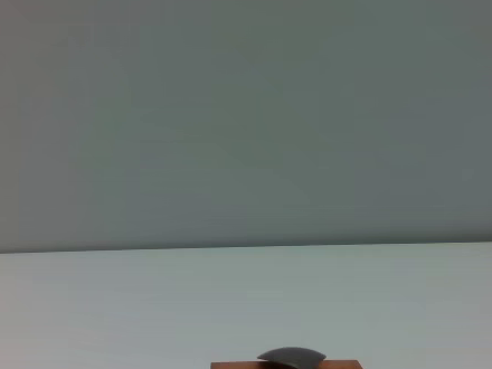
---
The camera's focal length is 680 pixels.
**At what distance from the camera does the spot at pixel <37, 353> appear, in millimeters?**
321 mm

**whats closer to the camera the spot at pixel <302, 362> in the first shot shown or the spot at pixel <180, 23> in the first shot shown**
the spot at pixel <302, 362> in the first shot shown

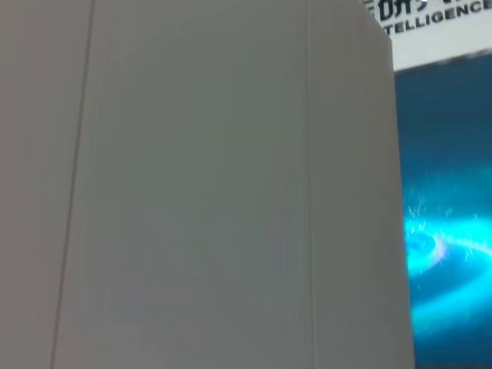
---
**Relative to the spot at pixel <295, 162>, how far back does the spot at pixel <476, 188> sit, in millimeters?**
3413 mm

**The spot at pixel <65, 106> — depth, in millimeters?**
503 mm

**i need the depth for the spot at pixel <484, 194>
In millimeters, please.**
4197 mm

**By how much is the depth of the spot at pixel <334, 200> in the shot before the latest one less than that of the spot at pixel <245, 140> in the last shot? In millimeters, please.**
241 mm

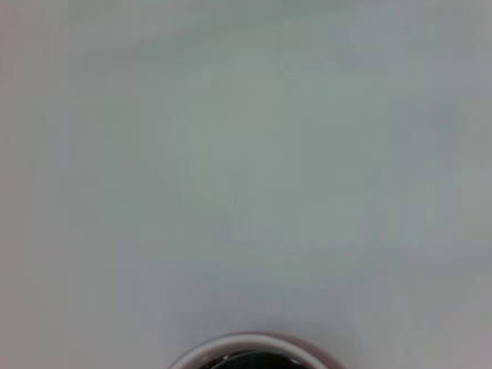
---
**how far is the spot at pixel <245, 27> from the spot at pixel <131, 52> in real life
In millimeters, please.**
68 mm

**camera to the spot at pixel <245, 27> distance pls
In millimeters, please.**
387 mm

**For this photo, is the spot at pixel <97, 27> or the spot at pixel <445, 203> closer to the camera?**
the spot at pixel <445, 203>

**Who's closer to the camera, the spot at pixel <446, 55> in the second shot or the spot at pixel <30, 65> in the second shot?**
the spot at pixel <30, 65> in the second shot

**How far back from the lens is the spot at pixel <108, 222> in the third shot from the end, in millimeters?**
459 mm

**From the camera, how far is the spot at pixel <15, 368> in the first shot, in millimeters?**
306 mm

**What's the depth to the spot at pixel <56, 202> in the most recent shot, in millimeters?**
368 mm

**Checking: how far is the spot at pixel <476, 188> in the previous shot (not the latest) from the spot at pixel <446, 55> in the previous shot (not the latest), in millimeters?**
856 mm

